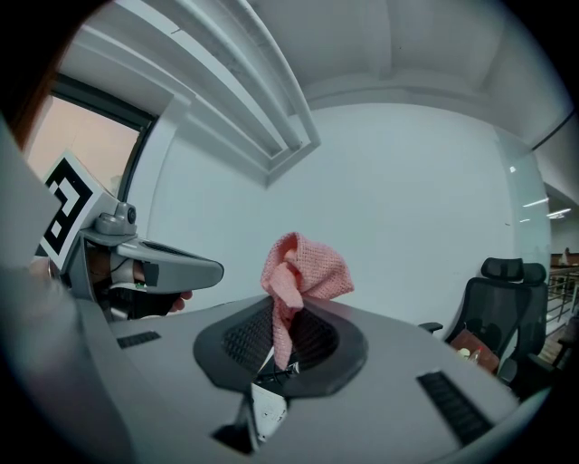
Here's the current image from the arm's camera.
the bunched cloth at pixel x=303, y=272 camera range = 8.1 centimeters
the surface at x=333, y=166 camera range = 106.1 centimeters
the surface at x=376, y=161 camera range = 91.3 centimeters
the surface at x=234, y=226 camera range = 101.8 centimeters
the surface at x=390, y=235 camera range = 82.5 centimeters
